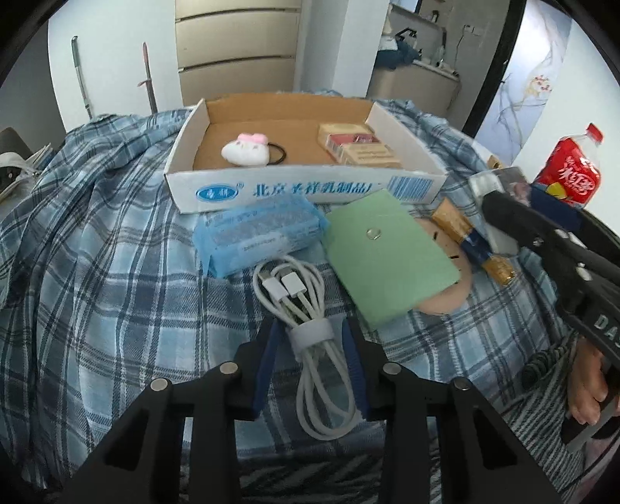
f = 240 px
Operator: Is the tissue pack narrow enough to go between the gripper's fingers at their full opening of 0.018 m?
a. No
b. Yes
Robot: a. No
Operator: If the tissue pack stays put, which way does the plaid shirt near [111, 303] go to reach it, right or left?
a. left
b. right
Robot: b. right
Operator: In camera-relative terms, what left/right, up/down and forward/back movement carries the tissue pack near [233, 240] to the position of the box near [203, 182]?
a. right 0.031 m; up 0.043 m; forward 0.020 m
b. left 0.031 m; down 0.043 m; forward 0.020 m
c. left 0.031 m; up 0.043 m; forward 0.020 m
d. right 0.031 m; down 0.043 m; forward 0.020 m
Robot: c. left 0.031 m; up 0.043 m; forward 0.020 m
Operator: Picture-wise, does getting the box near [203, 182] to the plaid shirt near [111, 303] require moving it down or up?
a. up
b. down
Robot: b. down
